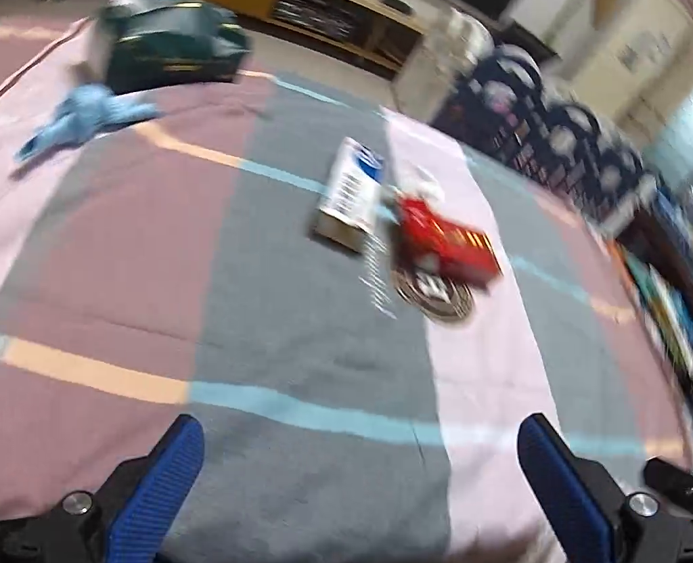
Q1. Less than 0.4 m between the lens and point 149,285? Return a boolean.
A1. true

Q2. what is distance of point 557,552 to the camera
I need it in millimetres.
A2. 205 mm

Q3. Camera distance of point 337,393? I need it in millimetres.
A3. 232 mm

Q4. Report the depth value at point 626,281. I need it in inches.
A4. 22 in

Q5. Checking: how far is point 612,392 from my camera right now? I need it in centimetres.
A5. 37 cm

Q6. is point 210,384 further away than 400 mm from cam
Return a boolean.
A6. false

